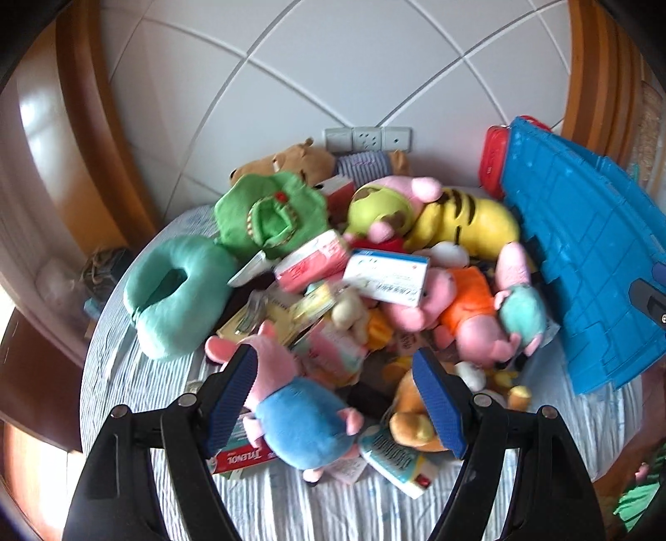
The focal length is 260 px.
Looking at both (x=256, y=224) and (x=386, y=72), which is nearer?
(x=256, y=224)

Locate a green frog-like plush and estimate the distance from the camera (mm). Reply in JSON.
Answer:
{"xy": [271, 212], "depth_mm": 439}

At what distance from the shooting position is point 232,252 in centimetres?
46.4

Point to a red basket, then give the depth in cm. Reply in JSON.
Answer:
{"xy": [493, 156], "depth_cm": 57.2}

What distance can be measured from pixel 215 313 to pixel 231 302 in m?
0.04

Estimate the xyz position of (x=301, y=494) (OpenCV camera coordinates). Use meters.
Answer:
(-0.041, 0.287, 0.256)

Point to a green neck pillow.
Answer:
[175,287]

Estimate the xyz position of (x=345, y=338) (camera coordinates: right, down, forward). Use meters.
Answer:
(0.018, 0.076, 0.334)

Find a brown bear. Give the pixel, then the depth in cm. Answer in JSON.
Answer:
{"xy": [416, 412], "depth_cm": 21.9}

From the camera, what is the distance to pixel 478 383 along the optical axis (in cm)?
23.1

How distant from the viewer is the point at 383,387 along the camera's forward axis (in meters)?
0.34

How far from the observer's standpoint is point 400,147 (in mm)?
671

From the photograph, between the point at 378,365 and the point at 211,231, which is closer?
the point at 378,365

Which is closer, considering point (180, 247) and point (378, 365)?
point (378, 365)

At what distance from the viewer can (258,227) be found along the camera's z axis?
440 millimetres

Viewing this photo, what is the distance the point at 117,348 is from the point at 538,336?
0.80 metres

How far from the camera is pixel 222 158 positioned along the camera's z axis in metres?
0.67

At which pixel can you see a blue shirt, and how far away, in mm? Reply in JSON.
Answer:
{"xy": [300, 416], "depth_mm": 231}

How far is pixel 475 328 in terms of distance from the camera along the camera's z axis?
12.52 inches

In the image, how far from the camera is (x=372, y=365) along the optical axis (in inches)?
14.65

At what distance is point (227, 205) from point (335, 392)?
0.36 m

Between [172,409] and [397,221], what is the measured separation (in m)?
0.42
